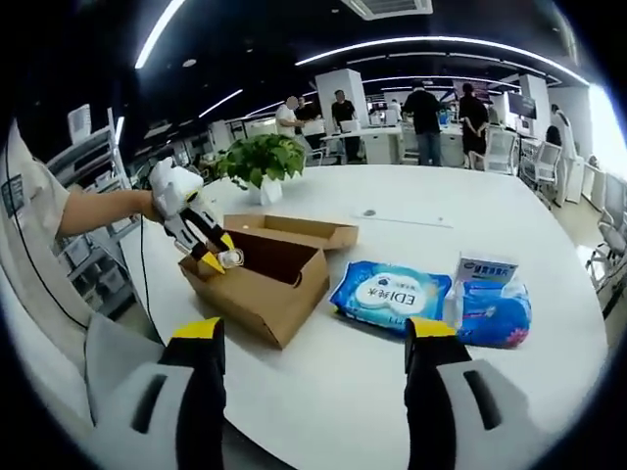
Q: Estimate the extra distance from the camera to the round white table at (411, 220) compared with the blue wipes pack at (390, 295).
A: Something like 230 millimetres.
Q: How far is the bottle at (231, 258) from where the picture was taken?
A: Its depth is about 317 millimetres.
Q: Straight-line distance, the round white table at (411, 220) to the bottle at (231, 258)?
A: It's about 453 millimetres.
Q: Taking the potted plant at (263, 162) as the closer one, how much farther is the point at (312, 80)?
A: About 4001 millimetres further away.
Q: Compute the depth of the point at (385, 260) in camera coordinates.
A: Its depth is about 406 millimetres.
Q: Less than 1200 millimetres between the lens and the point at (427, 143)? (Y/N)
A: N.
